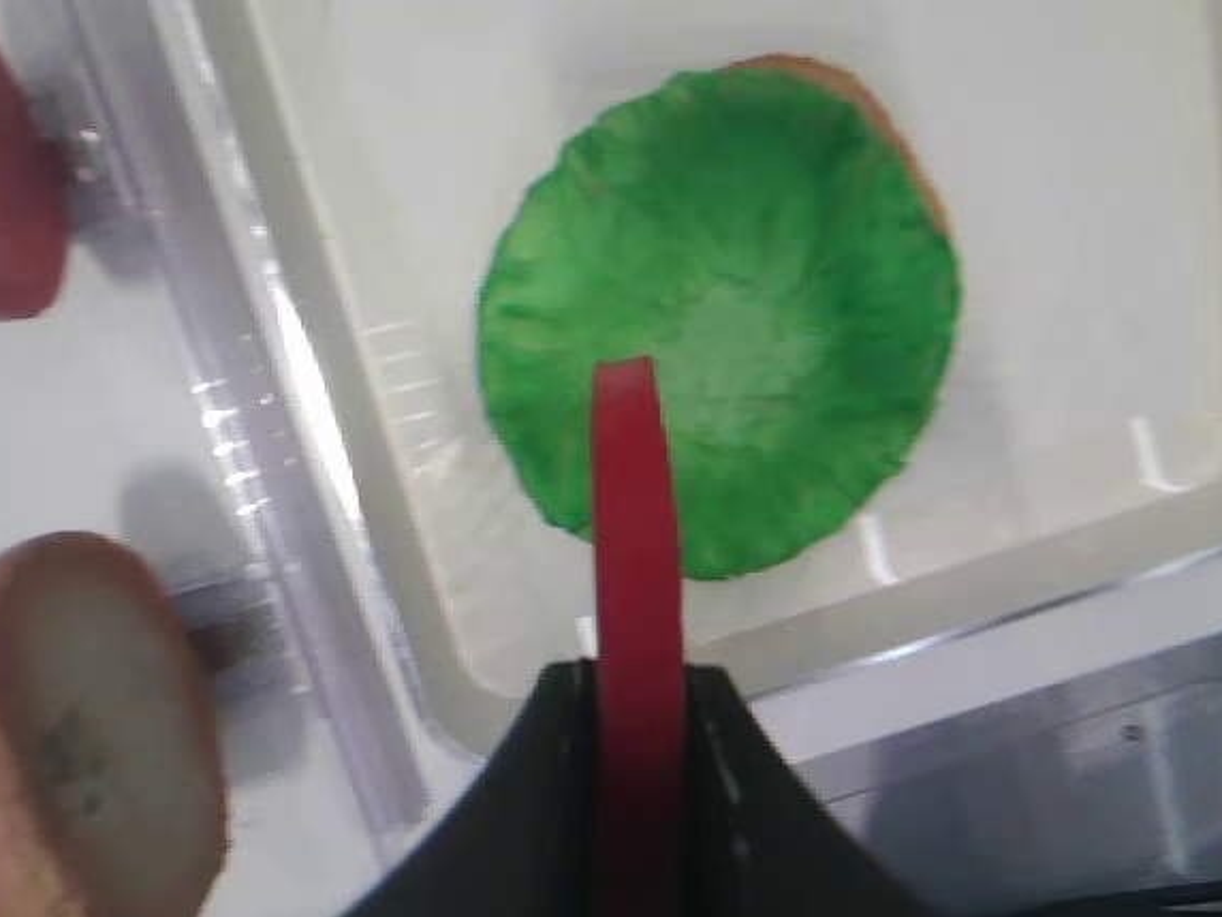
For the lettuce @ (x=742, y=321), the width is 12 centimeters.
Of the tray @ (x=1139, y=257) and the tomato slice @ (x=631, y=558), the shallower in depth is the tomato slice.
